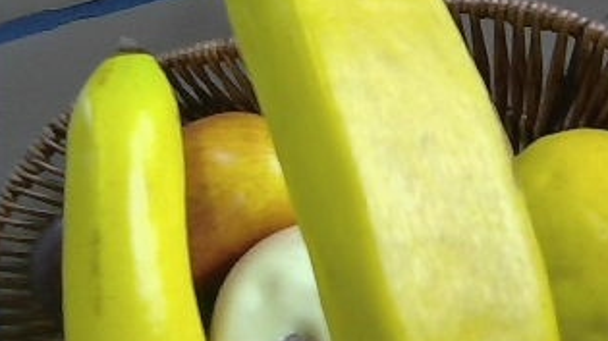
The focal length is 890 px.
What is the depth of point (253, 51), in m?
0.14
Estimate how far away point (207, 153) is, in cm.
31.6
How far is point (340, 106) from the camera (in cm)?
12.7
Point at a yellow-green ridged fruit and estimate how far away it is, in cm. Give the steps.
Position in the image: (392, 149)
Edges: (292, 191), (503, 134)
Apparent size = √((503 - 292)² + (191 - 134)²) = 219 px
Actual size ≈ 3.3 cm
Distance from the camera = focal length · actual size / apparent size = 890 · 3.3 / 219 = 13.4 cm
